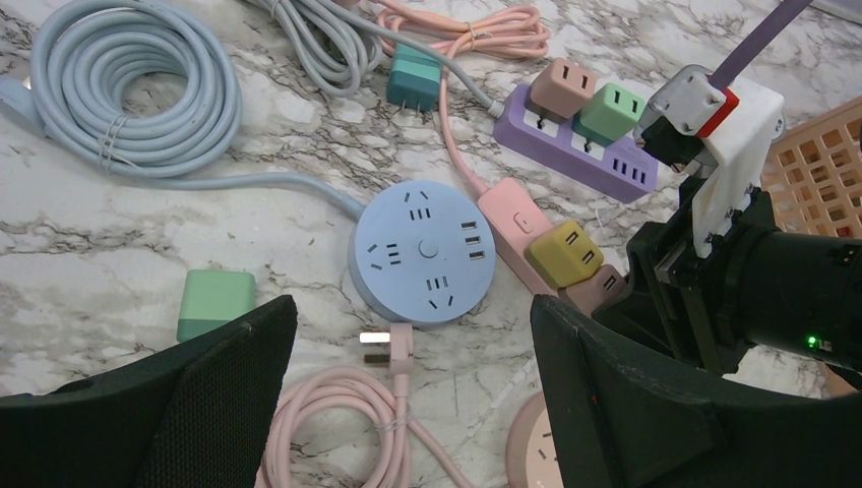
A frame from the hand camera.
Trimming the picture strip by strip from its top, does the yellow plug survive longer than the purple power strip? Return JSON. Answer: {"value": "yes"}
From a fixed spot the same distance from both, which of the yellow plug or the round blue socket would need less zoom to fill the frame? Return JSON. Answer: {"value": "the round blue socket"}
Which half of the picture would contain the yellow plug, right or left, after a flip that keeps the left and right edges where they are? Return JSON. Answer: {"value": "right"}
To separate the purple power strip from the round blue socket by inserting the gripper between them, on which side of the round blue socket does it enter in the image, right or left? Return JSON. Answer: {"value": "right"}
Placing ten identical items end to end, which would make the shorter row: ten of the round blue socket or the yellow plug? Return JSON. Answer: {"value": "the yellow plug"}
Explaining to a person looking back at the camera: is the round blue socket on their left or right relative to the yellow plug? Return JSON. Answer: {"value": "right"}
